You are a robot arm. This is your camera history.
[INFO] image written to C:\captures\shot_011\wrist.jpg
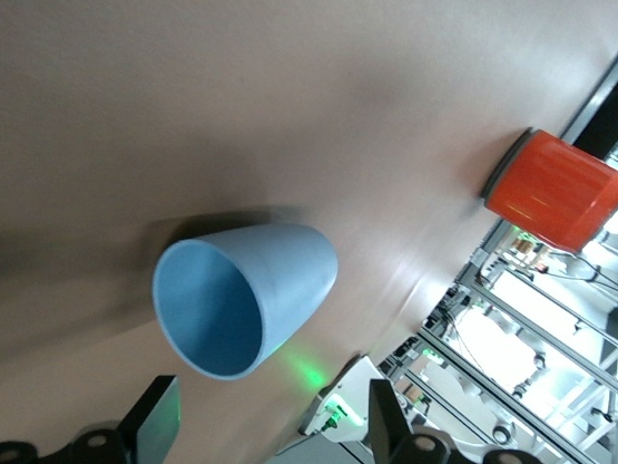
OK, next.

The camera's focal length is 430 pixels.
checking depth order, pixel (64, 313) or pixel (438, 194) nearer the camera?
Pixel (64, 313).
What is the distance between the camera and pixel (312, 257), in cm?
25.7 centimeters.
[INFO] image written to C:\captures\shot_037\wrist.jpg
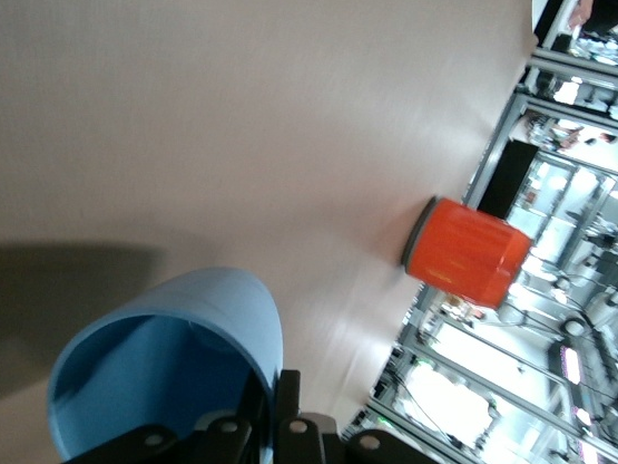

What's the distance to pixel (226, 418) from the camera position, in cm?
12.2 centimeters.
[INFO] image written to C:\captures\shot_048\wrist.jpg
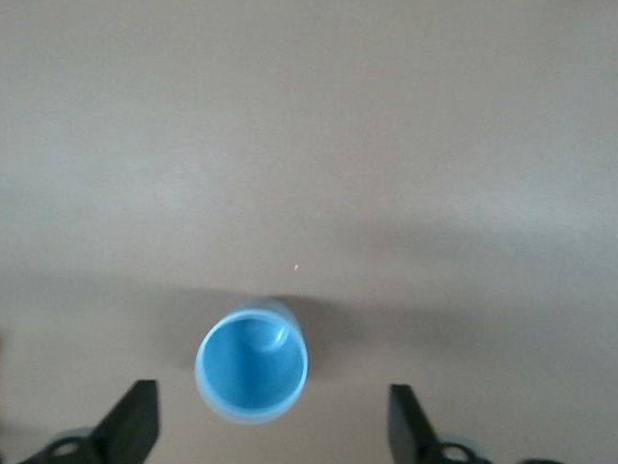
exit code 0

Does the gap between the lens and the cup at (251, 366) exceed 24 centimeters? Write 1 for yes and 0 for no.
1
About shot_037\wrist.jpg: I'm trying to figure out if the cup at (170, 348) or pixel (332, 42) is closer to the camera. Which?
The cup at (170, 348).
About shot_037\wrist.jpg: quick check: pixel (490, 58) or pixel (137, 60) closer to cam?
Pixel (137, 60).
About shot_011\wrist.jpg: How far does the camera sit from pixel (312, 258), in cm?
25.7 centimeters.
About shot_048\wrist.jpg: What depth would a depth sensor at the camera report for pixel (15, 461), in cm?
40.2 centimeters.
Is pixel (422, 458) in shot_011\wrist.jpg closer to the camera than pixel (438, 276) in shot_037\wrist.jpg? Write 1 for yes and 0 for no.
1
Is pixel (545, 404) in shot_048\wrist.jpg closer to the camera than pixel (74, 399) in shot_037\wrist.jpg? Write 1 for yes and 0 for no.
0
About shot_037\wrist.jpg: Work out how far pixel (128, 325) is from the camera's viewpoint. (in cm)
17.2 centimeters.
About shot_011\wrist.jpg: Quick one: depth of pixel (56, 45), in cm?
13.1 centimeters.
